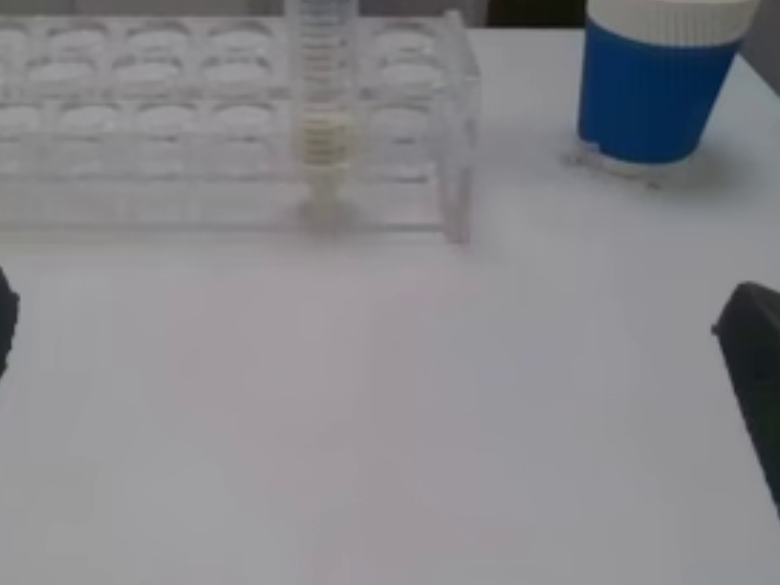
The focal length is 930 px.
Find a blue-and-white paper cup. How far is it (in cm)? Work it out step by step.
Location: (660, 101)
Endpoints: (586, 54), (729, 63)
Size in pixels = sqrt((729 - 586)^2 + (63 - 54)^2) = 143 px
Physical size ≈ 6.2 cm
Depth = focal length * physical size / size in pixels = 930 * 6.2 / 143 = 40.3 cm
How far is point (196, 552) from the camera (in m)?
0.28
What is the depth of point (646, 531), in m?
0.29
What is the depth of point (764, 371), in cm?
11.2
